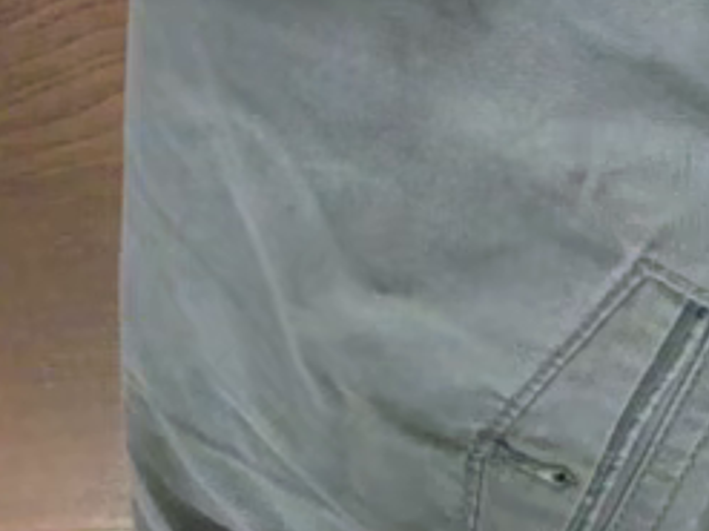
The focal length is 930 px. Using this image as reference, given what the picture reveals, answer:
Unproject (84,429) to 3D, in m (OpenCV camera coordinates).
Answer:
(-0.096, 0.061, 0.365)

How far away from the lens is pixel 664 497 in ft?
0.65

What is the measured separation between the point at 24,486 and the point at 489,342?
0.26 meters

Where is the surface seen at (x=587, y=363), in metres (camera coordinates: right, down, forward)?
(0.052, 0.021, 0.202)

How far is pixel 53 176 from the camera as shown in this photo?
32.6 centimetres

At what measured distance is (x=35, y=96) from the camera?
0.32m

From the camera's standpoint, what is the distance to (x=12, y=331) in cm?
36.8

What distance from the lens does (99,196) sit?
31.7cm

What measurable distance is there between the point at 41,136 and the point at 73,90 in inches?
0.92

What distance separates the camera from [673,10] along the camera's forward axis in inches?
6.85

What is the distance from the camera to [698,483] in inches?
7.59

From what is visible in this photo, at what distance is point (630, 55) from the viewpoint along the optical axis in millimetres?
181

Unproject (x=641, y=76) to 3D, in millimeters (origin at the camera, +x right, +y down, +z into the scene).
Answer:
(56, -38, 180)

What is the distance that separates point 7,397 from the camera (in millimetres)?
385
